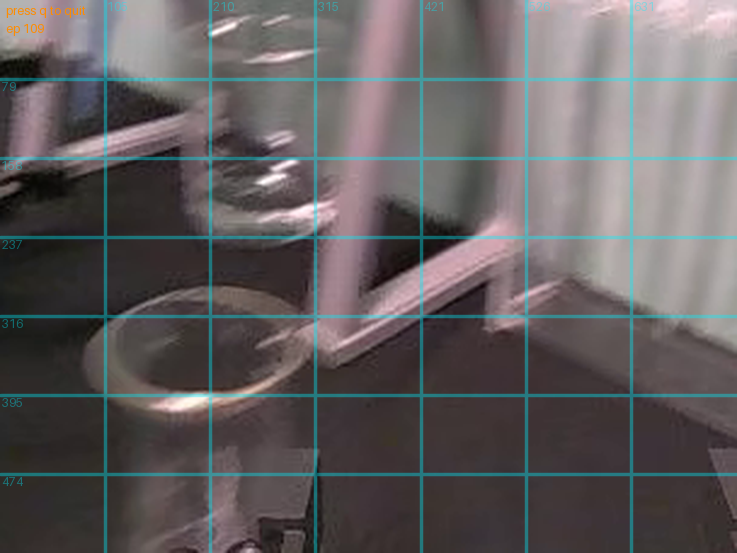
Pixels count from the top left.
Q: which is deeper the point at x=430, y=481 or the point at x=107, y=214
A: It would be the point at x=107, y=214.
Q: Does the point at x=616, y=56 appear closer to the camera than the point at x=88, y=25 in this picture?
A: yes
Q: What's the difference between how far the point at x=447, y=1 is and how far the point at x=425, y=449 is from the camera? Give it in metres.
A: About 0.116 metres further away.
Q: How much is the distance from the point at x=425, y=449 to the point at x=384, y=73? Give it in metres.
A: roughly 0.164 metres
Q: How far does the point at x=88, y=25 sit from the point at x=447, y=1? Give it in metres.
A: About 0.219 metres apart.
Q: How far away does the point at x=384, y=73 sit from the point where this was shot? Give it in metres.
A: Its depth is about 0.422 metres.
